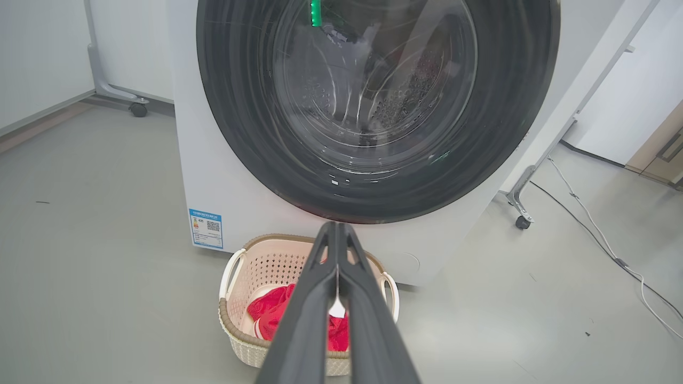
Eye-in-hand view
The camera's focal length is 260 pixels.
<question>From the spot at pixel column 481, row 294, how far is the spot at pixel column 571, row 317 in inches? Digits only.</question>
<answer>11.8</answer>
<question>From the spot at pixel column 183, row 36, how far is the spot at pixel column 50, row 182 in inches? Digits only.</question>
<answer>25.0</answer>
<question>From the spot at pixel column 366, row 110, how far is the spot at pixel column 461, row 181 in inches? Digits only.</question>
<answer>7.5</answer>
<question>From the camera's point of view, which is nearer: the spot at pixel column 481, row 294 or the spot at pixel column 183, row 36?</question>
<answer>spot at pixel column 183, row 36</answer>
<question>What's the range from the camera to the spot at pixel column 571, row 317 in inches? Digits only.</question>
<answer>29.5</answer>
